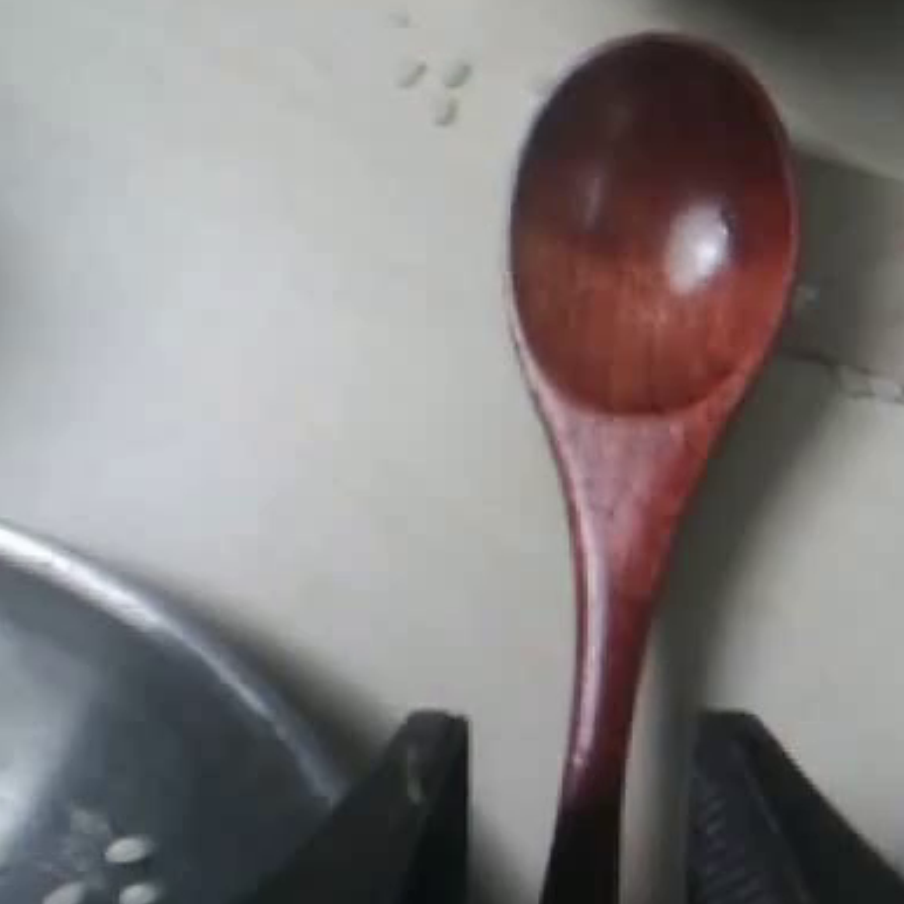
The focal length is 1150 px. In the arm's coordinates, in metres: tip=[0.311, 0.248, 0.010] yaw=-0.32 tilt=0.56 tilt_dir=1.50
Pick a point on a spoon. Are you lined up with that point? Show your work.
Spoon: at (654, 200)
Where the gripper would land: (602, 783)
Error right in the image ≈ 0.006 m
Error up in the image ≈ 0.075 m
Image right, in the arm's axes = (cos(yaw), sin(yaw)) = (cos(-0.32), sin(-0.32)) = (0.949, -0.315)
Image up, in the arm's axes = (-sin(yaw), cos(yaw)) = (0.315, 0.949)
Move = error right × image right + error up × image up = 0.006 × (0.949, -0.315) + 0.075 × (0.315, 0.949) = (0.029, 0.069) m
Goal = tip + move = (0.311, 0.248) + (0.029, 0.069) = (0.340, 0.317) m
Distance to move = √(0.029² + 0.069²) = 0.075 m
Lined up (within 0.02 m)? 0.075 ≥ 0.02, so no
